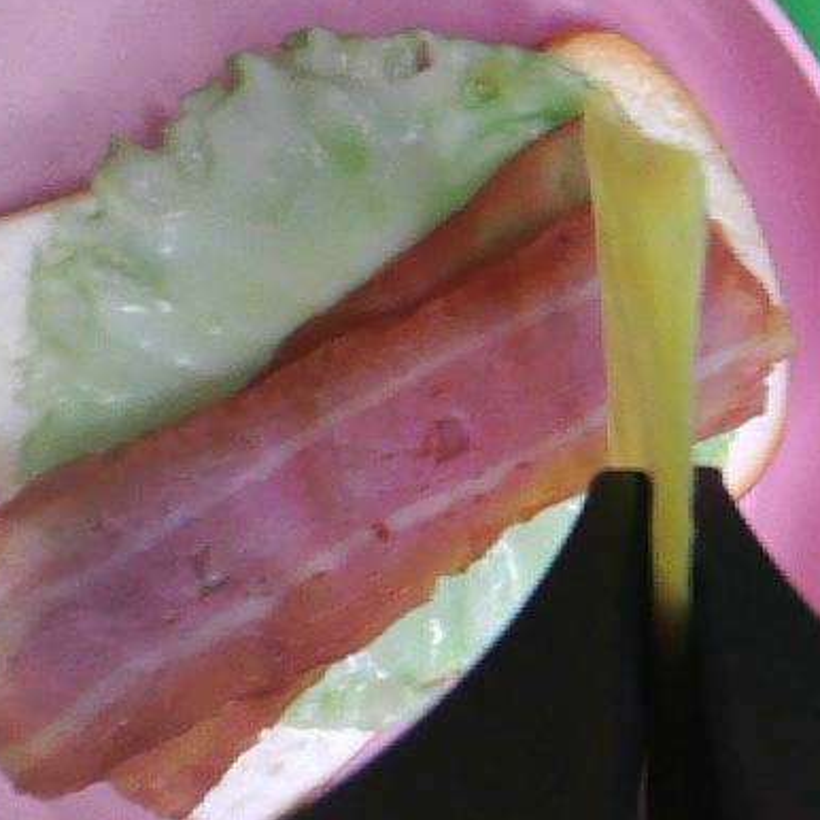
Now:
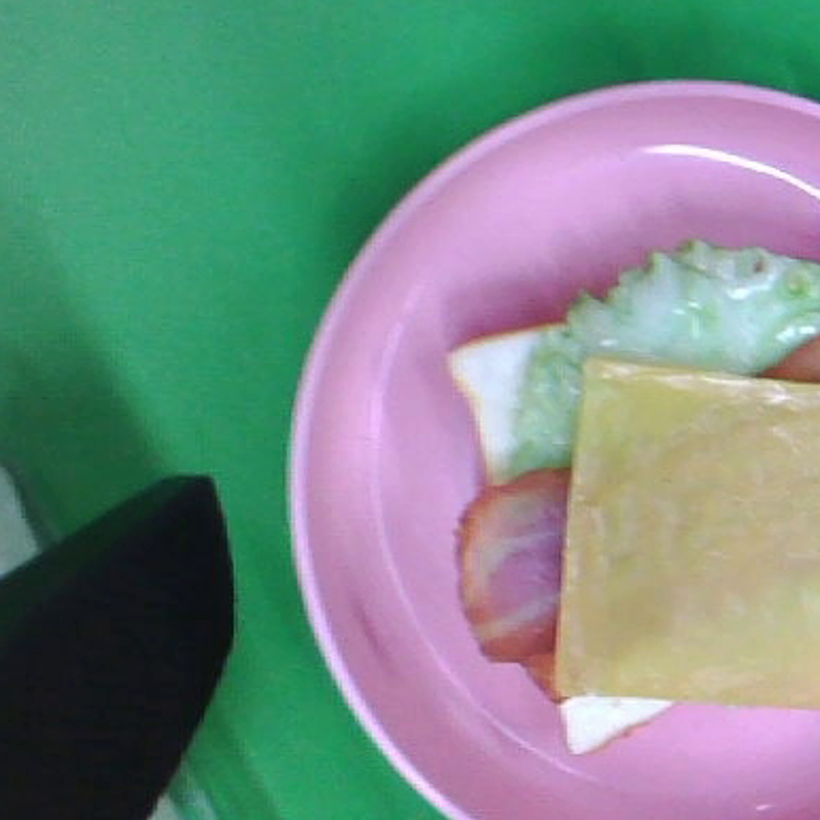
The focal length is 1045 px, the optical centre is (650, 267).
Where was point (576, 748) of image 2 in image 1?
out of view
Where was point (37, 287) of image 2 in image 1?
out of view
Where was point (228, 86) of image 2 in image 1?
out of view
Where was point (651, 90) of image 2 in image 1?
out of view
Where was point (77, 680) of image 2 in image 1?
on the gripper
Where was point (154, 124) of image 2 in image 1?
out of view
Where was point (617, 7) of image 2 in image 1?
out of view
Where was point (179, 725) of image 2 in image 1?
on the gripper
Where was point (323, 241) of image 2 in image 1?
out of view
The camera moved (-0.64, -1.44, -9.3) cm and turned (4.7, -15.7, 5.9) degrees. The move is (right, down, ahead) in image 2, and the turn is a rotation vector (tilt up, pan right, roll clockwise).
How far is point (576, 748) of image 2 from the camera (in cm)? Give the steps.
Same point in image 1: out of view, so can't triangulate
Estimated depth ≈ 27.4 cm
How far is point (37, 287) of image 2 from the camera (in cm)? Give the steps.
Same point in image 1: out of view, so can't triangulate
Estimated depth ≈ 28.5 cm
